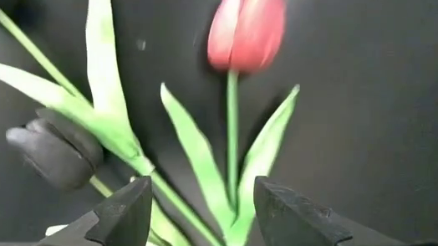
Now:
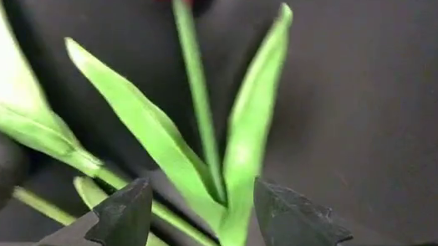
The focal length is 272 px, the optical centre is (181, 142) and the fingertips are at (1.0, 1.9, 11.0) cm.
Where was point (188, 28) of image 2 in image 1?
[234, 91]
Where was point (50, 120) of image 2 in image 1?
[129, 132]
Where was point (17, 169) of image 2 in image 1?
[98, 162]
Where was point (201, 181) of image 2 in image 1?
[223, 192]
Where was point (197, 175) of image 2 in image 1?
[222, 187]
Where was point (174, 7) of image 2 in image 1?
[227, 77]
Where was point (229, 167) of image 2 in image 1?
[243, 184]
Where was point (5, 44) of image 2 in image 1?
[115, 79]
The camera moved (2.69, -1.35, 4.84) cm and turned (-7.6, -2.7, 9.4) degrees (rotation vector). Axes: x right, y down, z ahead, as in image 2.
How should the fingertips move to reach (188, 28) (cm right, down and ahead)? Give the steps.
Same point in image 1: (234, 91)
Lens distortion: small
With the camera's turn undone = (234, 91) rotated by (7.6, 2.7, -9.4) degrees = (237, 42)
Parallax in x = 237 - 188 = 49 px
Pixels from centre = 237 - 181 = 56 px
Depth = (focal length * move right - pixels from centre * move ahead) / parallax = (272 * 2.69 - 56 * 4.84) / 49 = (731.68 - 271.04) / 49 = 460.64 / 49 = 9.4 cm
Right of the camera = (x - centre x) * depth / focal length = (188 - 181) * 9.4 / 272 = 0.2 cm
Down from the camera = (y - centre y) * depth / focal length = (28 - 142) * 9.4 / 272 = -3.9 cm
From the fingertips = (right, down, depth) - fingertips = (0.2, -3.9, 9.4) - (1.0, 1.9, 11.0) = (-0.8, -5.8, -1.6) cm
If I closed now, would that point be between the fingertips? no
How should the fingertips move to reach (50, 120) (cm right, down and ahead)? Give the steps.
Same point in image 1: (129, 132)
Lens distortion: small
With the camera's turn undone = (129, 132) rotated by (7.6, 2.7, -9.4) degrees = (138, 104)
Parallax in x = 138 - 50 = 88 px
Pixels from centre = 138 - 181 = -43 px
Depth = (focal length * move right - pixels from centre * move ahead) / parallax = (272 * 2.69 - (-43) * 4.84) / 88 = (731.68 - (-208.12)) / 88 = 939.8 / 88 = 10.7 cm
Right of the camera = (x - centre x) * depth / focal length = (50 - 181) * 10.7 / 272 = -5.2 cm
Down from the camera = (y - centre y) * depth / focal length = (120 - 142) * 10.7 / 272 = -0.9 cm
From the fingertips = (right, down, depth) - fingertips = (-5.2, -0.9, 10.7) - (1.0, 1.9, 11.0) = (-6.2, -2.8, -0.3) cm
If I closed now, would that point be between the fingertips? no
